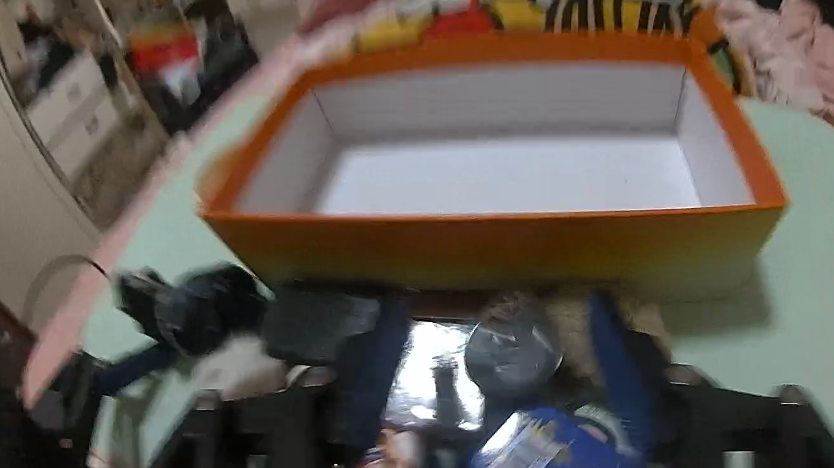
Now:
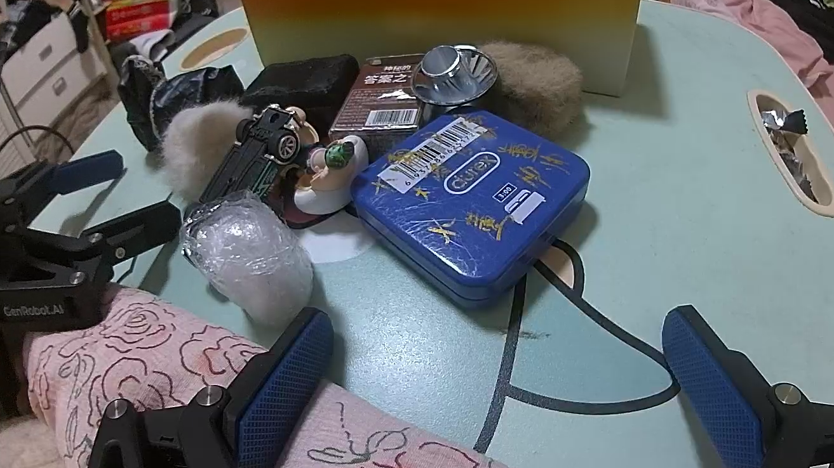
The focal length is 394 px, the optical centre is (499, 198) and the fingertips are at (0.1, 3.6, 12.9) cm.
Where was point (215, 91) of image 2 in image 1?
[231, 310]
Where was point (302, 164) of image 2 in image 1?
out of view
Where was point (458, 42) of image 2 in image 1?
[513, 292]
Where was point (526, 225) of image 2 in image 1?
out of view
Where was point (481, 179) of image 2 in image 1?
out of view
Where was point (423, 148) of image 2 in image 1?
out of view
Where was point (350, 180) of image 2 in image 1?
out of view
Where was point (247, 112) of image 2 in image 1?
[278, 368]
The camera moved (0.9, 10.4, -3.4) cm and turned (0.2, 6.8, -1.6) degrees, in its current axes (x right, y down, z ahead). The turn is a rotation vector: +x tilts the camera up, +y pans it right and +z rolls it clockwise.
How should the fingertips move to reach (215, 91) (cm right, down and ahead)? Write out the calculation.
Same point in image 1: (231, 310)
Lens distortion: too large to triangulate
Depth by eye ~ 16.3 cm
Right of the camera ~ -15.1 cm
Down from the camera ~ -5.7 cm
From the fingertips = (right, down, depth) - fingertips = (-15.1, -5.7, 16.3) - (0.1, 3.6, 12.9) = (-15.2, -9.3, 3.4) cm
Would closing now pinch that exact spot? no
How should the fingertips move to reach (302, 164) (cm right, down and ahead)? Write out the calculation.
Same point in image 1: out of view, so can't triangulate
Depth by eye ~ 13.3 cm
Right of the camera ~ -7.3 cm
Down from the camera ~ -1.3 cm
From the fingertips = (right, down, depth) - fingertips = (-7.3, -1.3, 13.3) - (0.1, 3.6, 12.9) = (-7.4, -4.9, 0.4) cm
Would closing now pinch that exact spot? no
